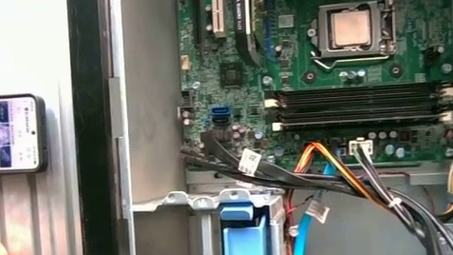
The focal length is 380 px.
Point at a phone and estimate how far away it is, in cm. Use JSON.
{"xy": [8, 127], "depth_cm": 37.7}
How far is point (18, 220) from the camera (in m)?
0.394
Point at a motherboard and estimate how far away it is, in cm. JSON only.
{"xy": [326, 47], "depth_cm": 33.0}
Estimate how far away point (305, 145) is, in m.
0.315
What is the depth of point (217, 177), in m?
0.365
